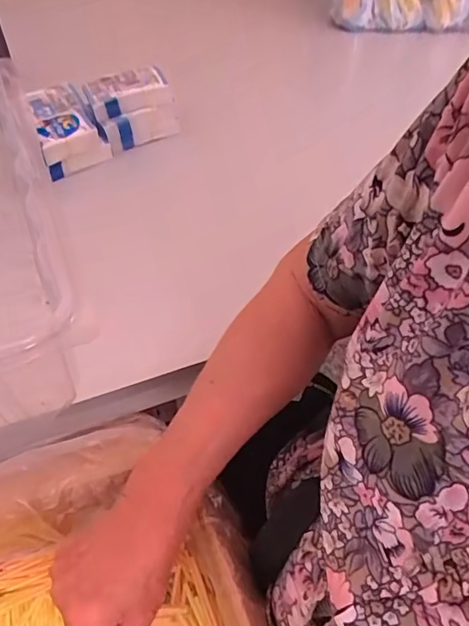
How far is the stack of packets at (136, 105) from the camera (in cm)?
66.5
